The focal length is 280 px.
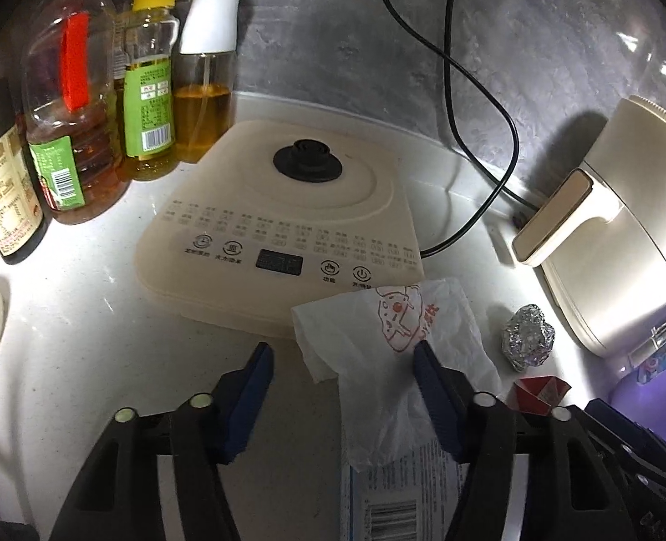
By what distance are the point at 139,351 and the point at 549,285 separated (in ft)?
1.205

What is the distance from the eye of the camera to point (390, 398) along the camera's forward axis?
110 mm

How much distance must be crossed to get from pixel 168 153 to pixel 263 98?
0.120 meters

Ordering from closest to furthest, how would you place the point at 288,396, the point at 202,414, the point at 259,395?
the point at 202,414
the point at 259,395
the point at 288,396

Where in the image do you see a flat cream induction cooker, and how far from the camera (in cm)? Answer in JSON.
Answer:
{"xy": [277, 221], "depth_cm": 16.6}

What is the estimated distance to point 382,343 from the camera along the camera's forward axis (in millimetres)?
121

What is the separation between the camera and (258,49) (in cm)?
21.5

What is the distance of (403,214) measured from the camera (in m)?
0.205

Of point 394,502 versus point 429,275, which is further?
point 429,275

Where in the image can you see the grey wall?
(546, 61)

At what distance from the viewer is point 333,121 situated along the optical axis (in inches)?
10.55

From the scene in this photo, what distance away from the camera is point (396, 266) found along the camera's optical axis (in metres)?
0.165

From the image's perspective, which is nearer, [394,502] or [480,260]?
[394,502]

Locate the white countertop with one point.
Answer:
(91, 312)

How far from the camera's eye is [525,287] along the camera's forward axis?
239mm

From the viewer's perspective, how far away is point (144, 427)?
64 millimetres

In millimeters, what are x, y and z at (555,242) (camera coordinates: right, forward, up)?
(204, 197, 27)

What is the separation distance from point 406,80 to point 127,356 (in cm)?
32.9

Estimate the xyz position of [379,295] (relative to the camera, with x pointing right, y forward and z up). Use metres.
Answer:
(0.022, 0.132, -0.012)
